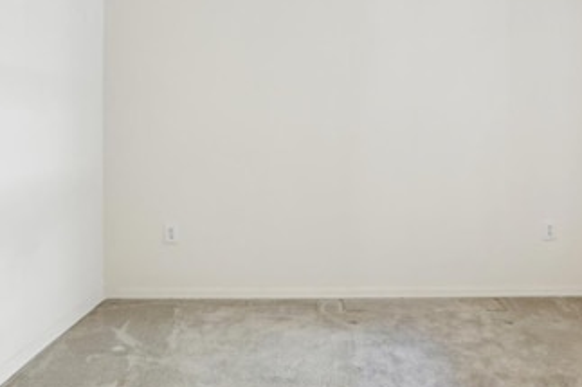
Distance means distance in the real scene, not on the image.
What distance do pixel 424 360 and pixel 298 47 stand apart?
200 cm

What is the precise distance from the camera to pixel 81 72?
328cm

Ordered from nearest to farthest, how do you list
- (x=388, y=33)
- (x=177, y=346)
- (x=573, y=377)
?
(x=573, y=377) → (x=177, y=346) → (x=388, y=33)

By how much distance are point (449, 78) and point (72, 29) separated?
2.28 metres

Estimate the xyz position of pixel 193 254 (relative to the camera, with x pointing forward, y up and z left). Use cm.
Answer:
(372, -38, 61)

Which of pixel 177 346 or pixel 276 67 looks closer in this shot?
pixel 177 346

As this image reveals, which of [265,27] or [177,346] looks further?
[265,27]

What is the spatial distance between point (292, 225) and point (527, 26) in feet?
6.59

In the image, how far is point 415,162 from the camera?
3597 mm

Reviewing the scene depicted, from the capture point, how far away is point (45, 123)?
289cm

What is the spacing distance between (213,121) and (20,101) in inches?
48.1

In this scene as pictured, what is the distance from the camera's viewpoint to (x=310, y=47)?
3.53 meters

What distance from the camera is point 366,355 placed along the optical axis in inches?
110

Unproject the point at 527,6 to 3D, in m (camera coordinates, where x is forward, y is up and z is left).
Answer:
(3.43, 1.22, -1.54)

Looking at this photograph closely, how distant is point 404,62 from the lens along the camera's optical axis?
3518mm

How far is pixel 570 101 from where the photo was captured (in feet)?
11.5

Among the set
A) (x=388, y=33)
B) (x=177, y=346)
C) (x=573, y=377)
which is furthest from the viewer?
(x=388, y=33)

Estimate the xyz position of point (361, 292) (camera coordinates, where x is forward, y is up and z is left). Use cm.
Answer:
(369, -63, -47)

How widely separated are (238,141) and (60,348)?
1.51 meters

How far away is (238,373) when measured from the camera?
2.65 meters

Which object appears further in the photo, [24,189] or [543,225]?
[543,225]

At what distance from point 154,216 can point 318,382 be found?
167 centimetres

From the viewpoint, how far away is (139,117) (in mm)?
3621
